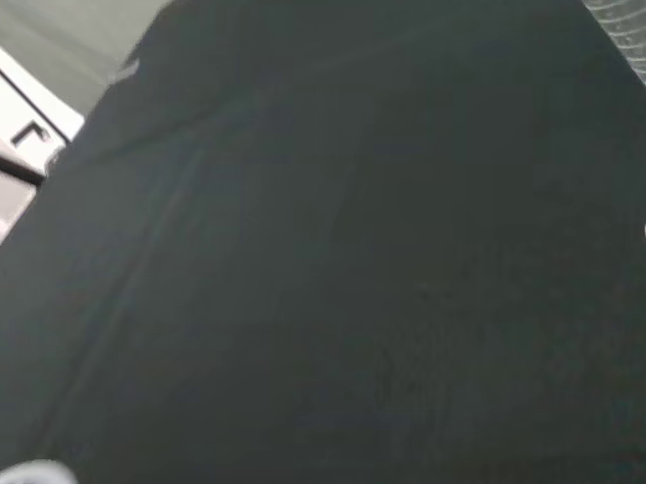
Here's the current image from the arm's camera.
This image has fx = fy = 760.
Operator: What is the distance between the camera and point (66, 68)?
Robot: 2.442 m
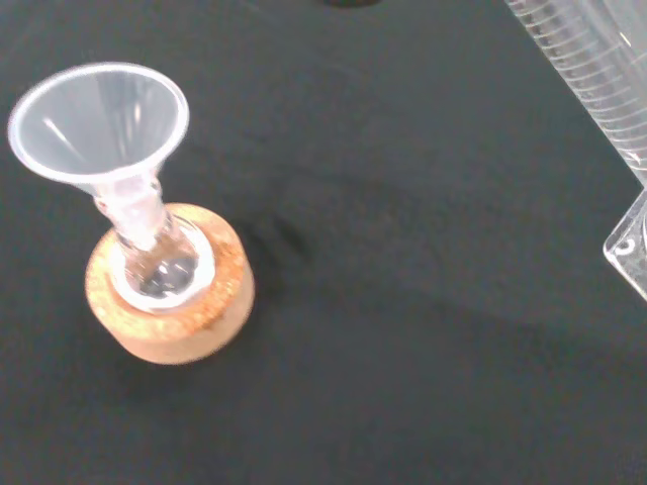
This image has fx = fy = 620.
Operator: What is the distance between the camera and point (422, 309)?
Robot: 0.327 m
